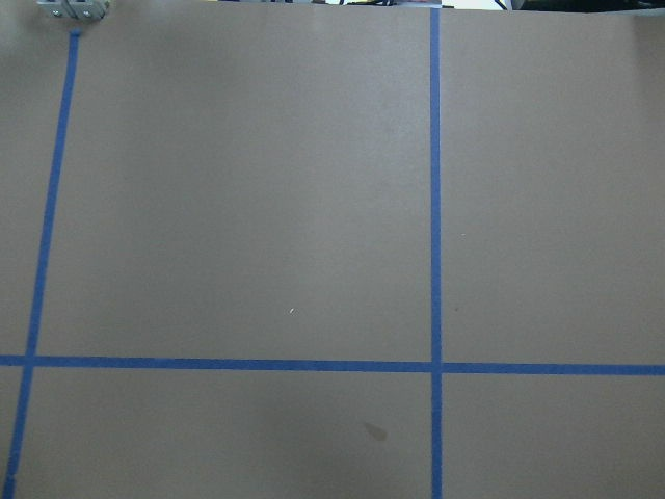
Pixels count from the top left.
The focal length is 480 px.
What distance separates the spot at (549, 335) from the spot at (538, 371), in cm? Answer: 3.8 centimetres.
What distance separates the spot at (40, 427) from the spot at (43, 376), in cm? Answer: 4.7 centimetres.
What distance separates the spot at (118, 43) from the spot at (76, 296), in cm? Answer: 28.2 centimetres.
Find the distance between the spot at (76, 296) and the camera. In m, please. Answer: 0.474 metres.
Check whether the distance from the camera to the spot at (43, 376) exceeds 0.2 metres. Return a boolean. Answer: True
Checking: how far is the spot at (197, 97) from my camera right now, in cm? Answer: 52.1 centimetres.
